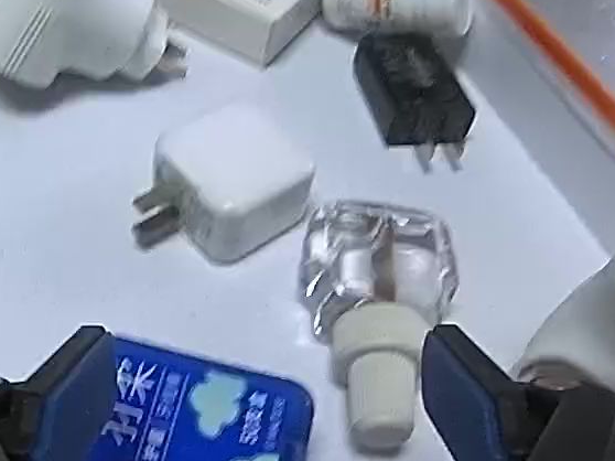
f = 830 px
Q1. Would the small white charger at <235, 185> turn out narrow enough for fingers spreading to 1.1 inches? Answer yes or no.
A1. no

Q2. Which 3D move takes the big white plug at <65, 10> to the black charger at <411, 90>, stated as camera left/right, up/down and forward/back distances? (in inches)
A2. right by 4.9, then down by 1.0, then forward by 1.4

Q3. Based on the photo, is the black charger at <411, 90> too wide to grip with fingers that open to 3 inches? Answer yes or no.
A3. no

